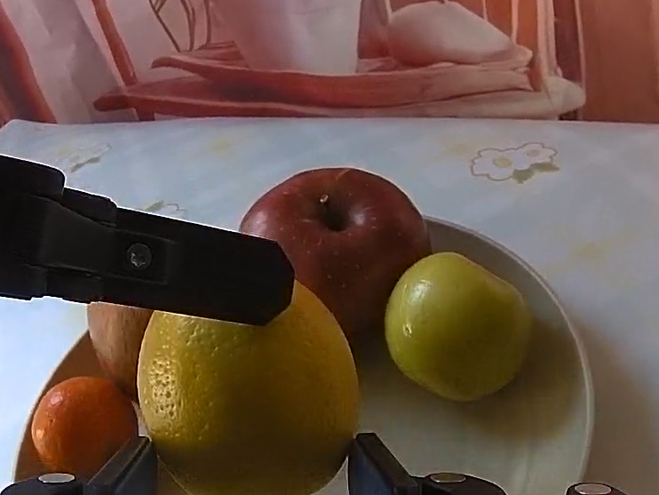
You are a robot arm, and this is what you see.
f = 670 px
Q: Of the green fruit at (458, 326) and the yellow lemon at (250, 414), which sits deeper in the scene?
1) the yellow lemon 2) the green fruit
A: 2
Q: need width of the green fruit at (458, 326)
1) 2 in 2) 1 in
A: 1
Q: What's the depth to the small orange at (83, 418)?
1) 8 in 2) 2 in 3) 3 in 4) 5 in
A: 1
